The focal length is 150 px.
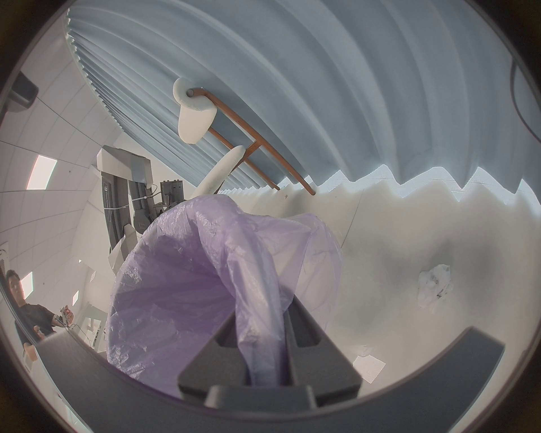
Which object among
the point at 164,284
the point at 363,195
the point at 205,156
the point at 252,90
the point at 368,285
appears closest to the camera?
the point at 164,284

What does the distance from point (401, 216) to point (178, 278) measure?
0.61 metres

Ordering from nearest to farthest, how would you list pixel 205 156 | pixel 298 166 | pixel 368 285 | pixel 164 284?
pixel 164 284 < pixel 368 285 < pixel 298 166 < pixel 205 156

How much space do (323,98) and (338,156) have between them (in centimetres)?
21.8

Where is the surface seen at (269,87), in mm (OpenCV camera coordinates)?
(-5, -479, 424)

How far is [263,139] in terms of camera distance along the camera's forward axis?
1.892 feet

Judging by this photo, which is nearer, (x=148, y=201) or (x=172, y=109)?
(x=148, y=201)

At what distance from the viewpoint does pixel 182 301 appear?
5.88 inches

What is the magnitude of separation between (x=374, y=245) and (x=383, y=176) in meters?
0.32

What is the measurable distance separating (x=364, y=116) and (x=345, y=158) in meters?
0.17

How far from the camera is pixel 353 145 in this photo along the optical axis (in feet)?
1.48

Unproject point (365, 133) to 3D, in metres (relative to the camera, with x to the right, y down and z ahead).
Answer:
(0.336, -0.298, 0.415)

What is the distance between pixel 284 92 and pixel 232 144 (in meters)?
0.49

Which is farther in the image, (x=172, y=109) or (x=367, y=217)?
(x=172, y=109)

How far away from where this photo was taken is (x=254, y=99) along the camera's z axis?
1.500 ft

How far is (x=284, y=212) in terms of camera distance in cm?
86.8

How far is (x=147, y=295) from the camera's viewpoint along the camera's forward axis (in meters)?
0.13

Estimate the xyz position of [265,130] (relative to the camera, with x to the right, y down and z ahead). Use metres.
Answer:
(-0.025, -0.389, 0.596)

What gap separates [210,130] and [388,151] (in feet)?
2.90

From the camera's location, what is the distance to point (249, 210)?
1.24m

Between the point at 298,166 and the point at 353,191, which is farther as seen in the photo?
the point at 298,166

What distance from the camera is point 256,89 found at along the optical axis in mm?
429

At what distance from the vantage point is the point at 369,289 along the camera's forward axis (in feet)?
1.14
